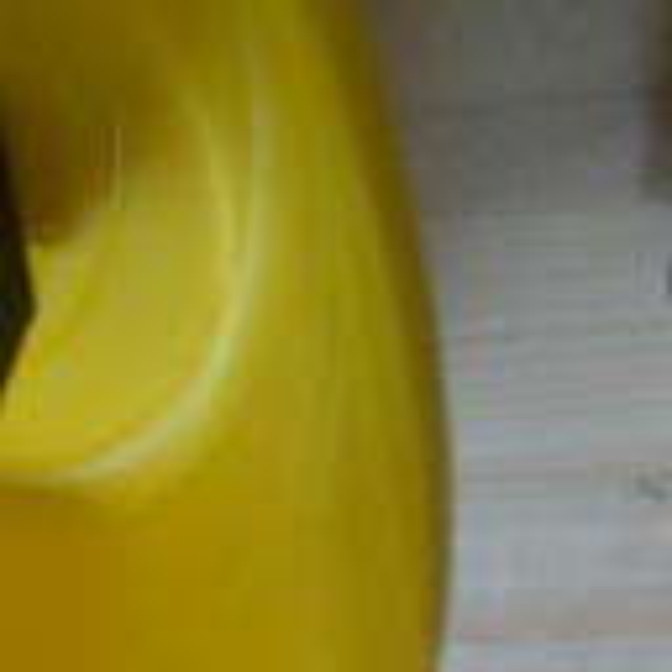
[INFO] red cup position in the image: not in frame
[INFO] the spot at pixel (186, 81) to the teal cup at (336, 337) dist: no teal cup in view
[INFO] table position in the image: (564, 317)
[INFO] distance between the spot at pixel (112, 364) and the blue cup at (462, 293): not found
